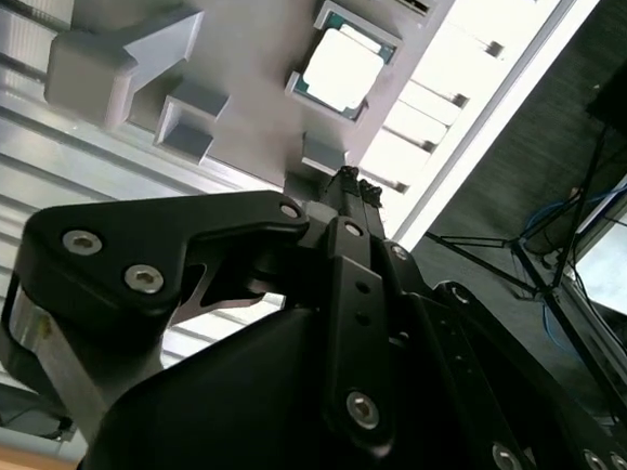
Which of pixel [70, 185] and pixel [551, 229] is at the front, depth-wise?
=> Pixel [70, 185]
Less than 300 cm from the camera: is that where pixel [565, 89] is? Reply YES or NO.
=> YES
Estimate depth: pixel [85, 301].
=> 7 cm
distance from camera to pixel [528, 343]?
=> 163 cm
Tell me the distance from the viewpoint to pixel [561, 88].
=> 111 cm
